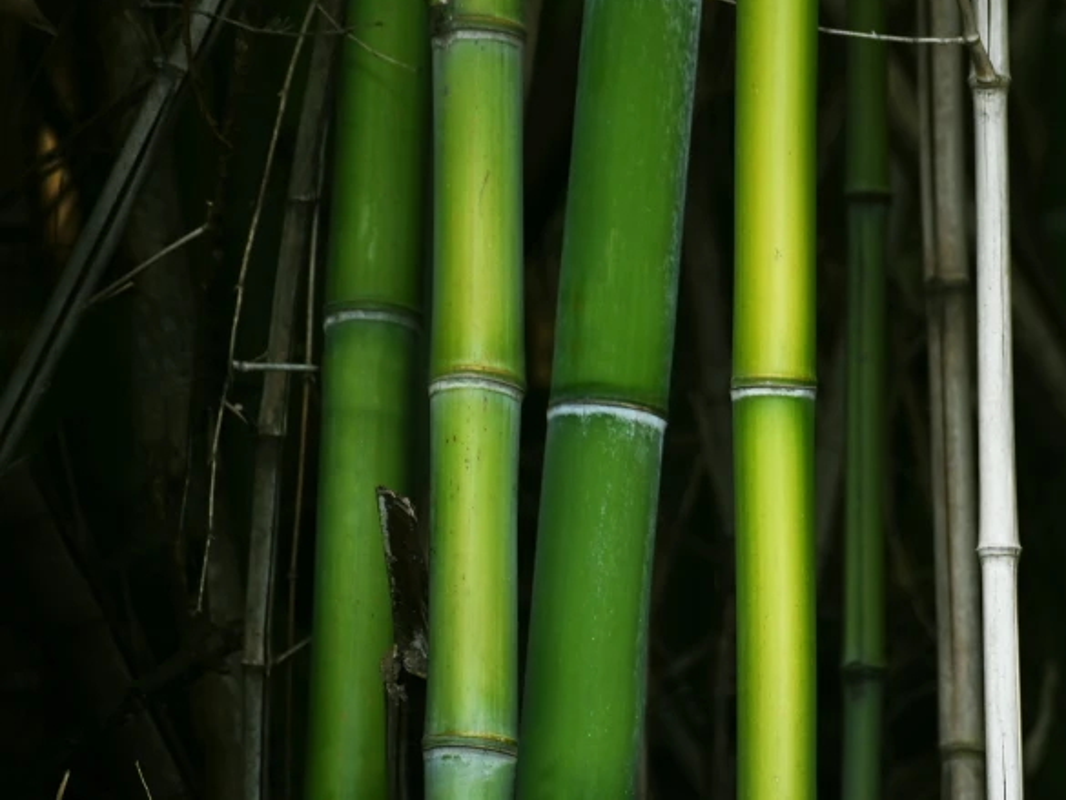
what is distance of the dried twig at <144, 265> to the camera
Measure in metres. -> That's 2.22 m.
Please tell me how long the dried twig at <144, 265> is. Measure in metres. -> Around 0.09 m, longest side.
